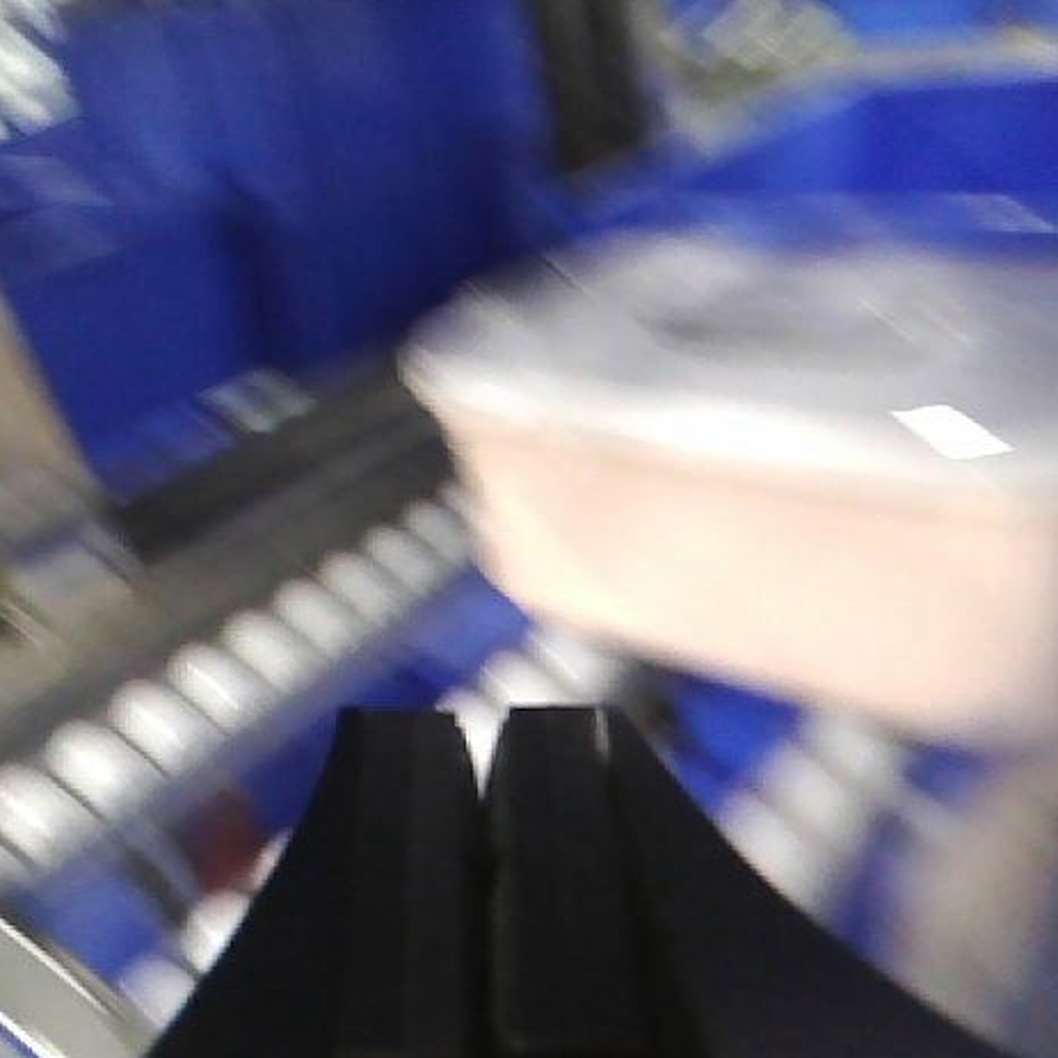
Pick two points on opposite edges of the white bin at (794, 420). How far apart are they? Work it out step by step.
True size ≈ 20.5 cm
Edge pixels: (780, 692), (804, 254)
Apparent size = √((804 - 780)² + (692 - 254)²) = 439 px
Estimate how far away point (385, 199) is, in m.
0.912
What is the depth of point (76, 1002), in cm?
42.5
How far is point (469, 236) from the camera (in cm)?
97.6
